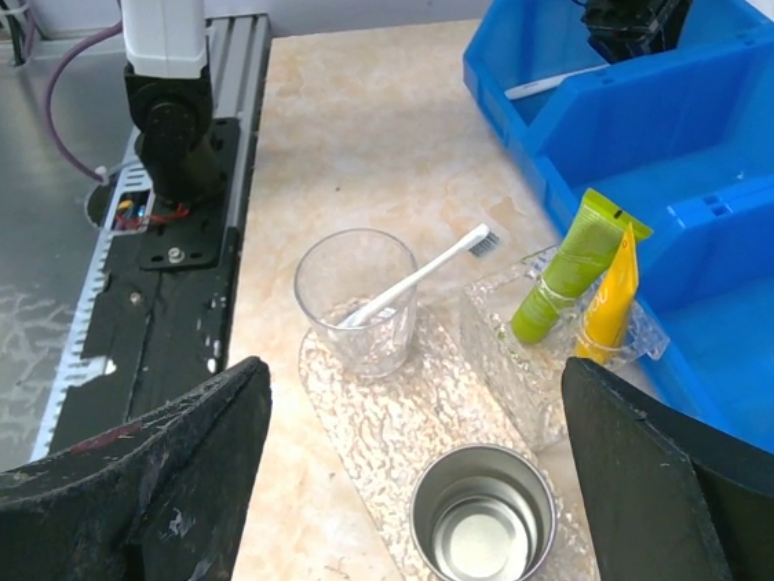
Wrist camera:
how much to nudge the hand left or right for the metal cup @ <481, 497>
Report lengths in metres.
Right 0.031 m
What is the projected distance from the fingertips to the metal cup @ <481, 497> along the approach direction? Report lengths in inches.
2.1 in
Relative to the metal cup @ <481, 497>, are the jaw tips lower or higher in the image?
Higher
